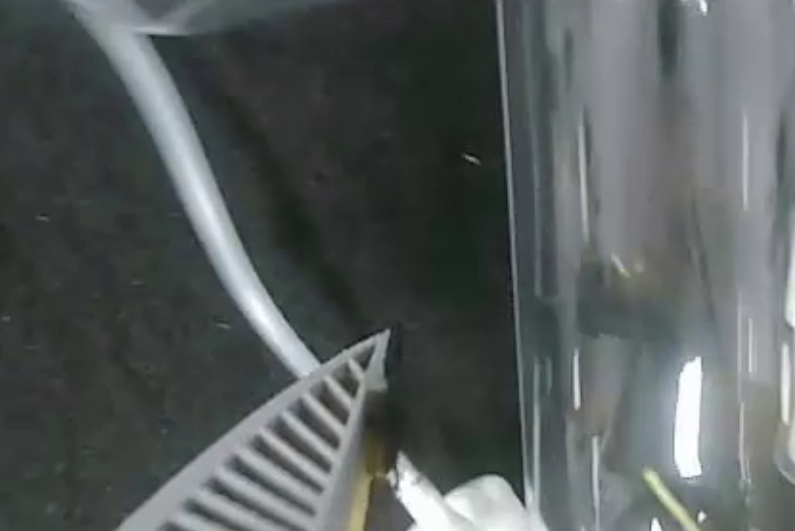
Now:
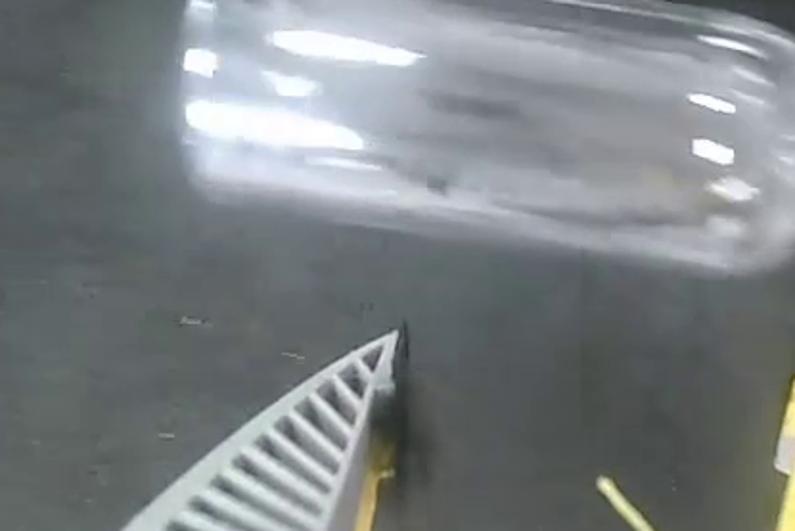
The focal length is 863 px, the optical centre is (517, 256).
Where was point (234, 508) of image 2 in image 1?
on the gripper
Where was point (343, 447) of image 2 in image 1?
on the gripper
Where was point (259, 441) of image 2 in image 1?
on the gripper
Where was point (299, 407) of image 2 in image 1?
on the gripper
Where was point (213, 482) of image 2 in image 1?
on the gripper
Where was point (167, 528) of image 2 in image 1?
on the gripper
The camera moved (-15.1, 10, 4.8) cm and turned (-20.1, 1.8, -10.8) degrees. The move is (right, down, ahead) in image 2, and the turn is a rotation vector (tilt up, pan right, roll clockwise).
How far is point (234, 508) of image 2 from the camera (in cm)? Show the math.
Match in image 1: it moves with the camera, so can't triangulate
Depth by eye ~ 9.7 cm
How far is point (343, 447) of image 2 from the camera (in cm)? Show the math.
Match in image 1: it moves with the camera, so can't triangulate
Depth by eye ~ 11.2 cm
